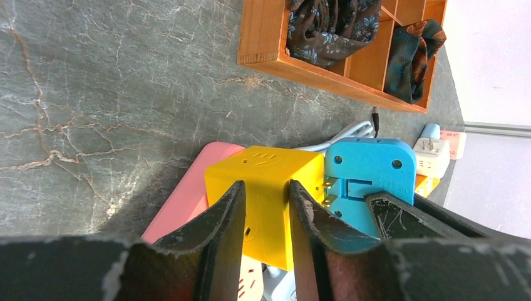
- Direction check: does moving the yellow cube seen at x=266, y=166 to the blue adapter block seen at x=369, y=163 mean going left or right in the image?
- right
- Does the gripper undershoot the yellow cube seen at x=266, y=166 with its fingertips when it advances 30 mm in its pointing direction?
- no
